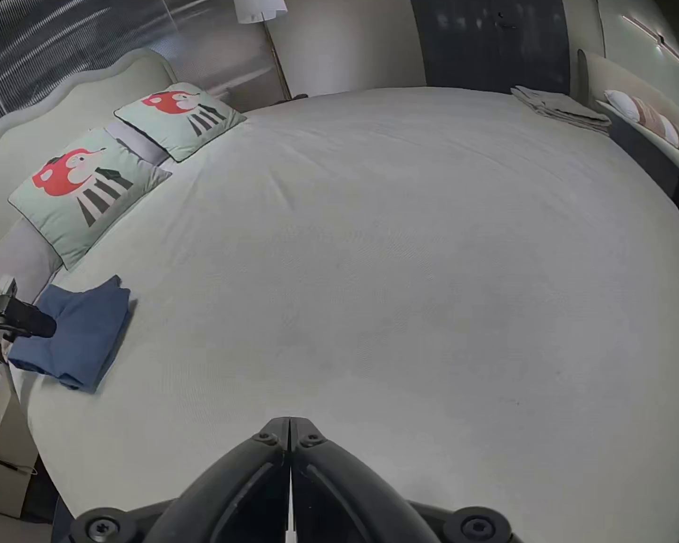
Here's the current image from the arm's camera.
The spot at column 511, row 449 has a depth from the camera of 5.1 inches.
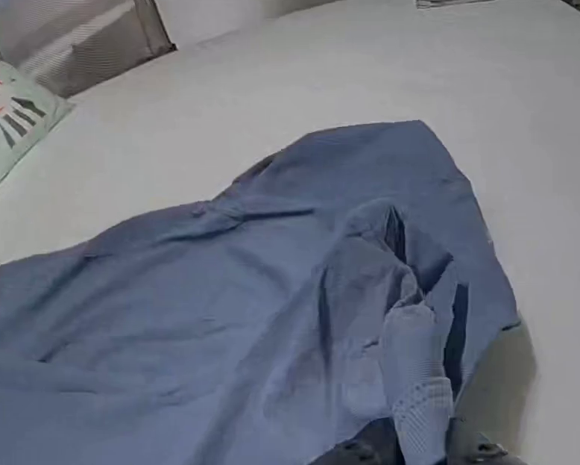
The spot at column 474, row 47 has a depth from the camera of 22.4 inches.
